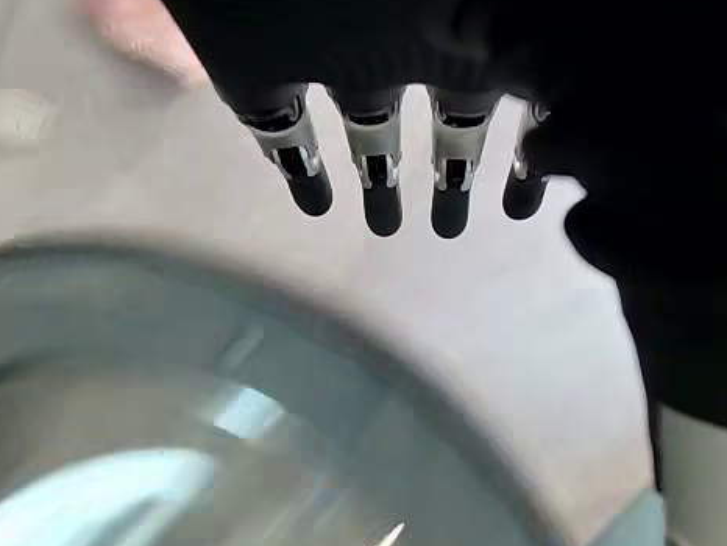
Find the real distance, not the image one, between point 289,120 and point 674,292.
around 0.107m

Can you estimate how far point 446,122 is from point 72,77?
around 0.929m

Point 270,493 from point 120,450, distance?
around 0.072m

0.07m: is point 289,120 farther than that from the camera? Reply YES or NO.
YES

Which of these two is further from the camera: point 446,122, point 120,450?
point 120,450

Between point 319,192 and point 270,493, what's closest to the camera?
point 319,192

